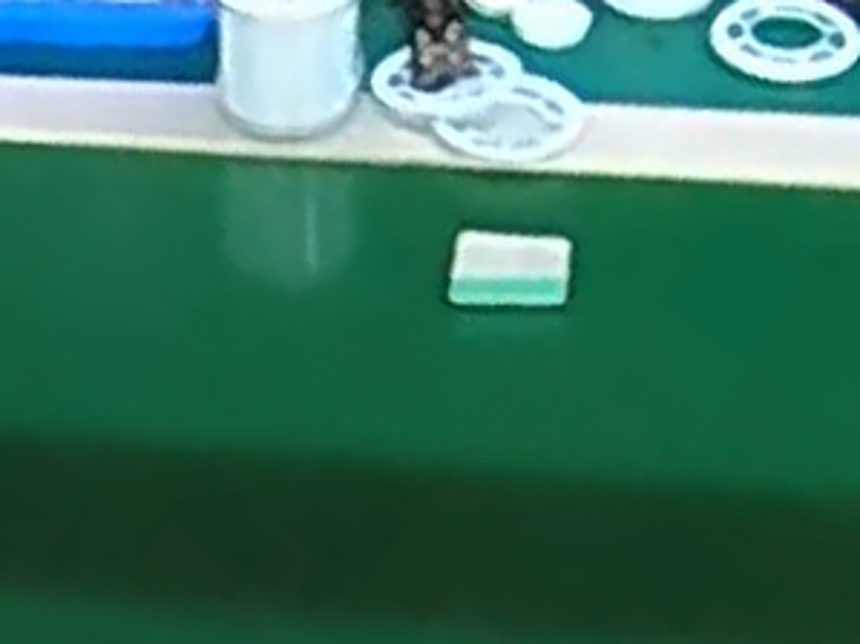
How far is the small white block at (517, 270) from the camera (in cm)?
66.3
